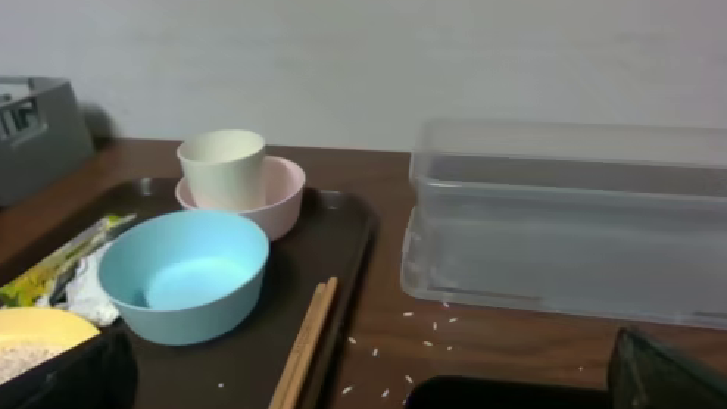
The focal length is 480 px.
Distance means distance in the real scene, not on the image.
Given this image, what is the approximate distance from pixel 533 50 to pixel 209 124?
43.1 centimetres

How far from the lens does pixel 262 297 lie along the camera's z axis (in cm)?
37.7

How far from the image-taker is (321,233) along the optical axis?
456 millimetres

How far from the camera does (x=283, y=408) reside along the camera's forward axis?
0.920ft

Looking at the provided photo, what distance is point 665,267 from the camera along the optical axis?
34.5cm

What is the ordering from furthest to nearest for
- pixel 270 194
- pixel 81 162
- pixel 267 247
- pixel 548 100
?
pixel 81 162
pixel 548 100
pixel 270 194
pixel 267 247

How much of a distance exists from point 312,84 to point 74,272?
351mm

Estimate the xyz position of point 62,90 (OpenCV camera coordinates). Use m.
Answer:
(-0.372, -0.141, 0.584)

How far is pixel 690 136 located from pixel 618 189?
78mm

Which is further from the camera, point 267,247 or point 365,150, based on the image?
point 365,150

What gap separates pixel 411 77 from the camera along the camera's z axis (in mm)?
583

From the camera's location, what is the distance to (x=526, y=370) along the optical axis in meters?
0.31

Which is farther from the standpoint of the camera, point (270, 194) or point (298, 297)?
point (270, 194)

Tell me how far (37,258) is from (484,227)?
387 millimetres

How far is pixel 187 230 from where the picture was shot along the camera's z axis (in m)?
0.39

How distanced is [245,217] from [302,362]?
0.14 meters

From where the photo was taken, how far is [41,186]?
0.56 m

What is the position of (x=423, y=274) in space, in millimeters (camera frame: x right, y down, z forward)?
(49, 58, 396)

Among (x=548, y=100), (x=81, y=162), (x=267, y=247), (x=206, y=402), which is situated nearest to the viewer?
(x=206, y=402)

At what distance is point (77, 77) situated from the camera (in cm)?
66.4

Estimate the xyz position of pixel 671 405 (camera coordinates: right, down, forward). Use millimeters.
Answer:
(50, 33, 77)

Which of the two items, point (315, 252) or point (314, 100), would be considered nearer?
point (315, 252)

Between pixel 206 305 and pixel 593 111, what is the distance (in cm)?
48.6
